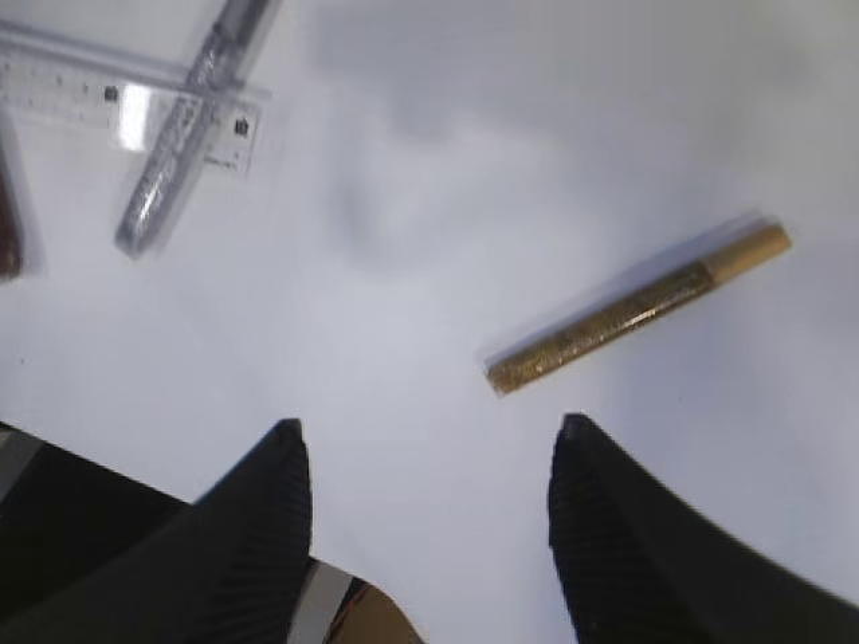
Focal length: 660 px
will need to grip the gold glue at column 638, row 306, how wide is it
(in cm) Digits only. 1.3
distance from camera to the gold glue at column 638, row 306? (in cm) Digits only. 26.4
Okay, and how long is the gold glue at column 638, row 306? (in cm) Digits only. 12.8
distance from the gold glue at column 638, row 306 to the desk at column 442, row 148? (in cm) Digits only. 10.0
